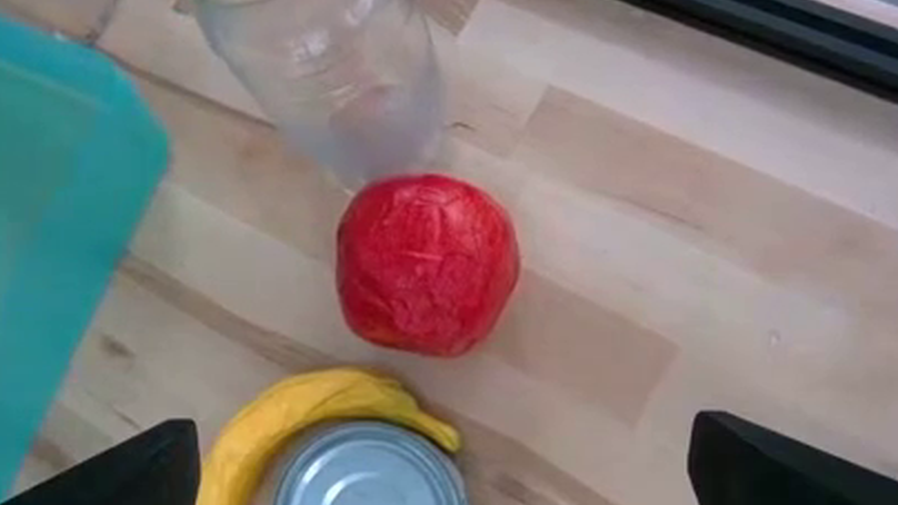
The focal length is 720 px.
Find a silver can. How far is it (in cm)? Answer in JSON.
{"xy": [370, 501], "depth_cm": 31.3}
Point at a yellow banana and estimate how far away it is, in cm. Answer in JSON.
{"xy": [325, 394], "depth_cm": 32.4}
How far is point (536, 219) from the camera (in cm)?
34.6
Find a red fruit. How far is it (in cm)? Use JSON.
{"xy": [430, 259], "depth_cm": 27.6}
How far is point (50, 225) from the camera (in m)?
0.33
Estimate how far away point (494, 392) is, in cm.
33.8
